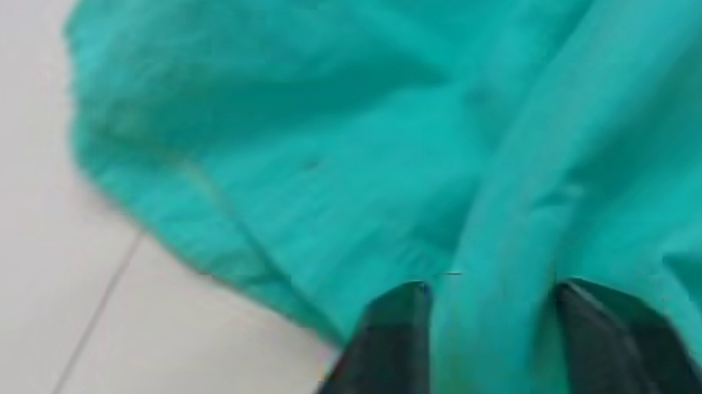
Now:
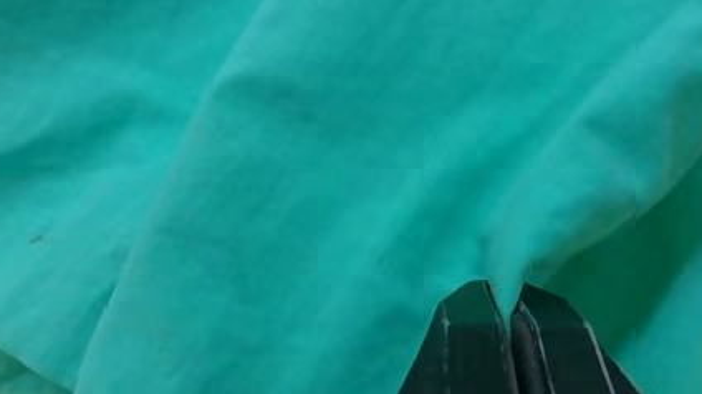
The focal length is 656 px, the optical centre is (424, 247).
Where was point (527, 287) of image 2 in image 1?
moved
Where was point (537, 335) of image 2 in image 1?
on the gripper
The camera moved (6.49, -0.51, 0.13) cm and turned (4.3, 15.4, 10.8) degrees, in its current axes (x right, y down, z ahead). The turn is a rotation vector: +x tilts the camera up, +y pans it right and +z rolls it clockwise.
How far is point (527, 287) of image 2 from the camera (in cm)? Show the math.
In image 1: it moved, so can't triangulate
Depth ≈ 8.2 cm
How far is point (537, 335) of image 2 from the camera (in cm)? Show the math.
In image 1: it moves with the camera, so can't triangulate
Depth ≈ 7.3 cm
